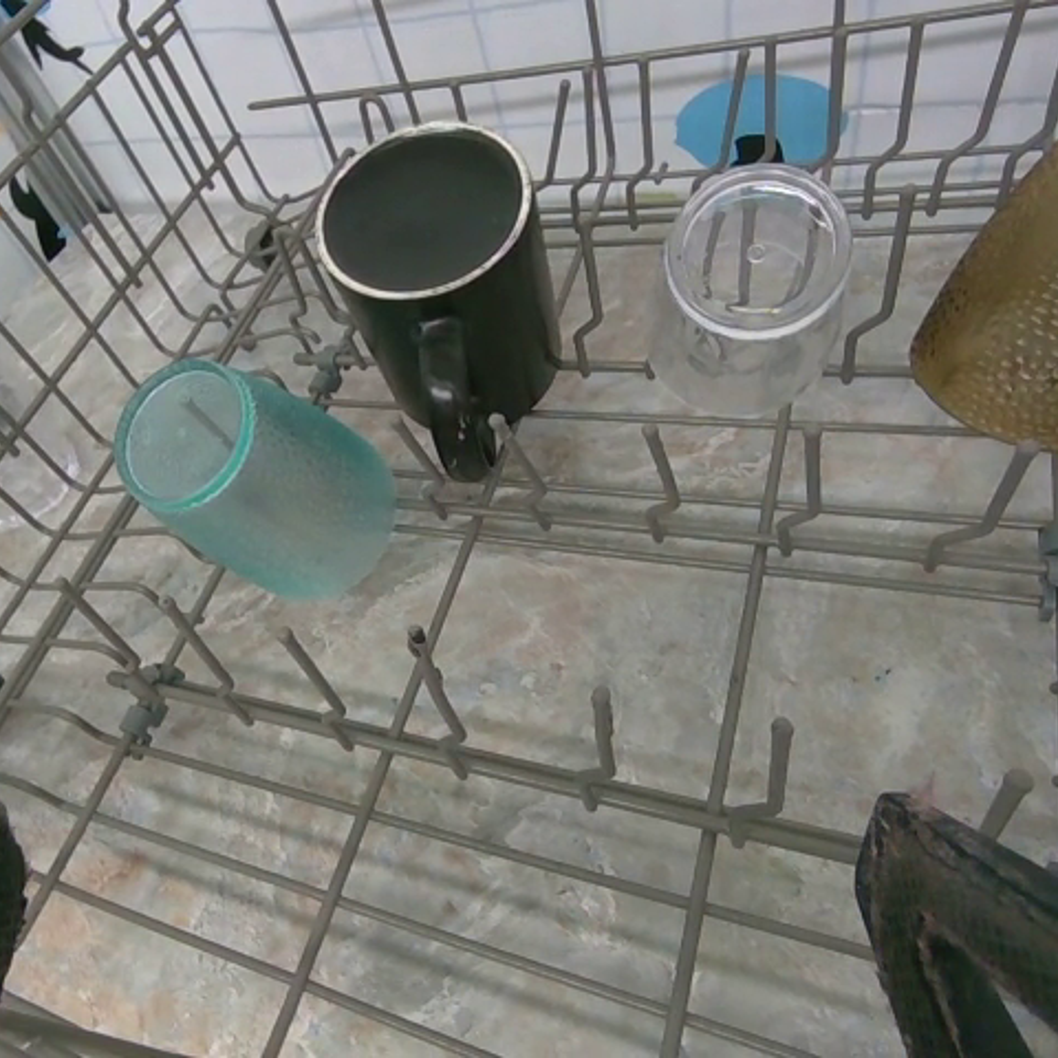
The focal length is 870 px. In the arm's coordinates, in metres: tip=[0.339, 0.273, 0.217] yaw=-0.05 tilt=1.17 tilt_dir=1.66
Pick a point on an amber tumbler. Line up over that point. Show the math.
Amber tumbler: at (1030, 265)
Going straight down, the gripper lands: below the image
Gap right in the image ~ 0.147 m
Gap up in the image ~ 0.181 m
Image right, in the arm's axes = (cos(yaw), sin(yaw)) = (cos(-0.05), sin(-0.05)) = (0.999, -0.050)
Image up, in the arm's axes = (-sin(yaw), cos(yaw)) = (0.050, 0.999)
Move = gap right * image right + gap up * image up = 0.147 * (0.999, -0.050) + 0.181 * (0.050, 0.999) = (0.156, 0.173) m
New position = tip + move = (0.339, 0.273) + (0.156, 0.173) = (0.495, 0.446) m
Distance to move = sqrt(0.156**2 + 0.173**2) = 0.233 m
Lined up already (within 0.02 m)? 0.233 >= 0.02, so no
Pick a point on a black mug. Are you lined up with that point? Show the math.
Black mug: at (446, 241)
Going straight down, the gripper lands: below the image
Gap right in the image ~ -0.018 m
Gap up in the image ~ 0.235 m
Image right, in the arm's axes = (cos(yaw), sin(yaw)) = (cos(-0.05), sin(-0.05)) = (0.999, -0.050)
Image up, in the arm's axes = (-sin(yaw), cos(yaw)) = (0.050, 0.999)
Move = gap right * image right + gap up * image up = -0.018 * (0.999, -0.050) + 0.235 * (0.050, 0.999) = (-0.006, 0.236) m
New position = tip + move = (0.339, 0.273) + (-0.006, 0.236) = (0.333, 0.509) m
Distance to move = sqrt((-0.006)**2 + 0.236**2) = 0.236 m
Lined up (within 0.02 m)? 0.236 >= 0.02, so no
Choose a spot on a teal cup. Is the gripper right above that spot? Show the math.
Teal cup: at (258, 474)
Going straight down, the gripper lands: below the image
Gap right in the image ~ -0.088 m
Gap up in the image ~ 0.162 m
Image right, in the arm's axes = (cos(yaw), sin(yaw)) = (cos(-0.05), sin(-0.05)) = (0.999, -0.050)
Image up, in the arm's axes = (-sin(yaw), cos(yaw)) = (0.050, 0.999)
Move = gap right * image right + gap up * image up = -0.088 * (0.999, -0.050) + 0.162 * (0.050, 0.999) = (-0.080, 0.166) m
New position = tip + move = (0.339, 0.273) + (-0.080, 0.166) = (0.259, 0.439) m
Distance to move = sqrt((-0.080)**2 + 0.166**2) = 0.184 m
Lined up (within 0.02 m)? 0.184 >= 0.02, so no
